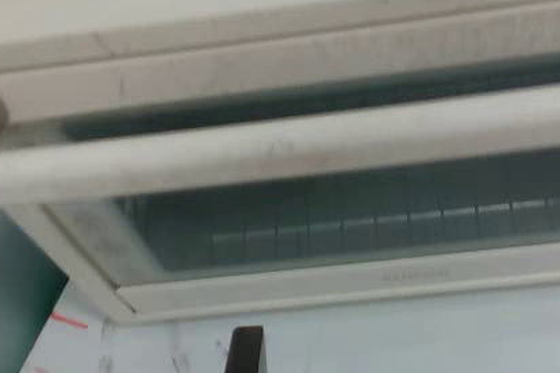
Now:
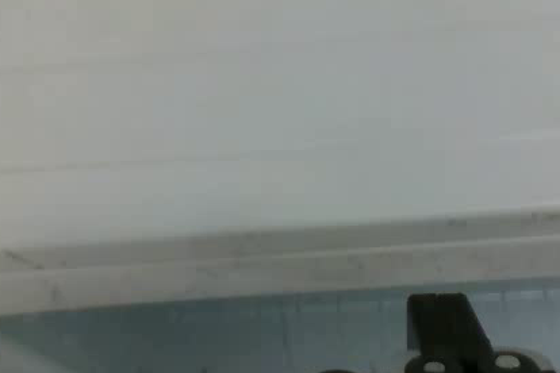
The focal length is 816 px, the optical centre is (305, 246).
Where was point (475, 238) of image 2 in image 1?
[401, 20]
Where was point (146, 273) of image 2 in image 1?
[183, 61]
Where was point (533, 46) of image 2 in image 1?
out of view
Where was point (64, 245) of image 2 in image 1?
[129, 28]
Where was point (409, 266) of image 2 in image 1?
[361, 54]
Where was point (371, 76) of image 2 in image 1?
out of view
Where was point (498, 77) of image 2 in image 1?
out of view
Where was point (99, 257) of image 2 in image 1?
[152, 42]
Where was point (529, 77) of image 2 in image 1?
out of view
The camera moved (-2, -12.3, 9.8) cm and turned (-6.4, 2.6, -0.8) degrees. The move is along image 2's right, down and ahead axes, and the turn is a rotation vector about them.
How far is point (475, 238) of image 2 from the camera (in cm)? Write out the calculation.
In image 1: (401, 20)
Lens distortion: small
With the camera's turn undone = (401, 20) rotated by (6.4, -2.6, 0.8) degrees = (370, -79)
Shift in y = -79 − 238 = -317 px
Pixels from centre = -79 − 246 = -325 px
Depth = (focal length × move down − pixels from centre × move ahead) ÷ shift = (816 × (-12.3) − (-325) × 9.8) ÷ (-317) = (-10036.8 − (-3185)) ÷ (-317) = -6851.8 ÷ (-317) = 21.6 cm
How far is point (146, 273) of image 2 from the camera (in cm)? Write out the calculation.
In image 1: (183, 61)
Lens distortion: small
With the camera's turn undone = (183, 61) rotated by (6.4, -2.6, 0.8) degrees = (144, -42)
Shift in y = -42 − 273 = -315 px
Pixels from centre = -42 − 246 = -288 px
Depth = (focal length × move down − pixels from centre × move ahead) ÷ shift = (816 × (-12.3) − (-288) × 9.8) ÷ (-315) = (-10036.8 − (-2822.4)) ÷ (-315) = -7214.4 ÷ (-315) = 22.9 cm
